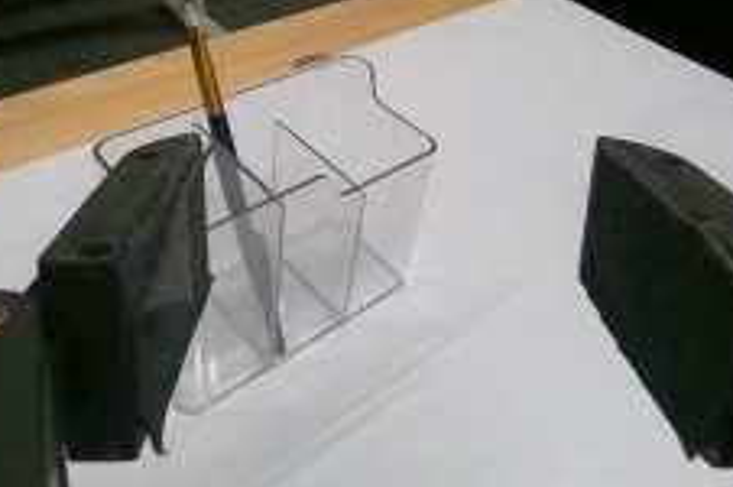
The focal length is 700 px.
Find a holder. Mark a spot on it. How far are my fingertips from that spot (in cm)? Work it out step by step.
Where the fingertips would meet: pixel (392, 196), depth ≈ 11.2 cm
Holder: pixel (355, 189), depth ≈ 27.1 cm
Ahead = object depth − fingertip depth = 27.1 − 11.2 = 15.9 cm
Right of the fingertips ≈ 0.1 cm
Down from the fingertips ≈ 0.7 cm
Distance = √(ahead² + right² + down²) = √(15.9² + 0.1² + 0.7²) = 15.9 cm
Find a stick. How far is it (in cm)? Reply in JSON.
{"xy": [209, 99], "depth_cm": 27.4}
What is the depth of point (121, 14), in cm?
191.8
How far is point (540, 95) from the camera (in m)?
0.50
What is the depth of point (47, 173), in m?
0.39
